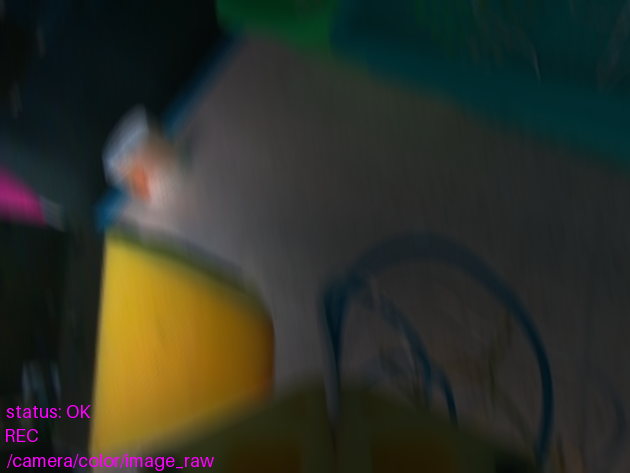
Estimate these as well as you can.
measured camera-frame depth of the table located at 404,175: 33.4 cm
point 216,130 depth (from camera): 57.1 cm
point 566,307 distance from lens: 22.4 cm
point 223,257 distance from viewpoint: 43.1 cm
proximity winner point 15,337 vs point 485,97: point 15,337
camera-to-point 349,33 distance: 25.6 cm
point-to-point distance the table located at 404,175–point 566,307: 14.2 cm
